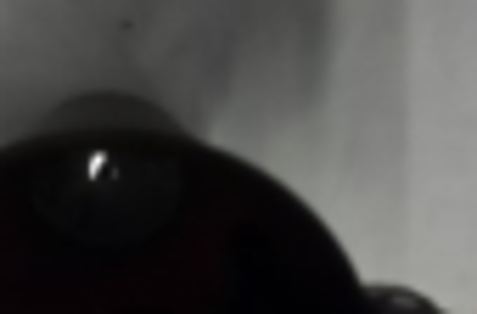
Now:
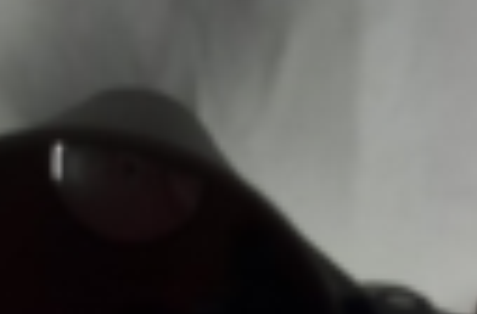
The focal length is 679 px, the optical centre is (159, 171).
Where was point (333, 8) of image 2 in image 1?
[261, 89]
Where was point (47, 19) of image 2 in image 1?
out of view
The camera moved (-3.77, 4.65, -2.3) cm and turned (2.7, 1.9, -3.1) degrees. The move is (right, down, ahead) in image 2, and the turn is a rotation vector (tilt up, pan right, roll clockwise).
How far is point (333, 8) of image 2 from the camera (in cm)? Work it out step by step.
Match in image 1: (261, 89)
Lens distortion: small
Corrected for the turn = (261, 89) rotated by (-2.7, -1.9, 3.1) degrees = (241, 127)
Disparity in y = 127 - 8 = 119 px
Pixels from centre = 127 - 171 = -44 px
Depth = (focal length × move down - pixels from centre × move ahead) / disparity = (679 × 4.65 - (-44) × (-2.3)) / 119 = (3157.35 - 101.2) / 119 = 3056.15 / 119 = 25.7 cm
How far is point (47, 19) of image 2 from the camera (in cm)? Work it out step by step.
Match in image 1: out of view, so can't triangulate
Depth by eye ≈ 25.2 cm
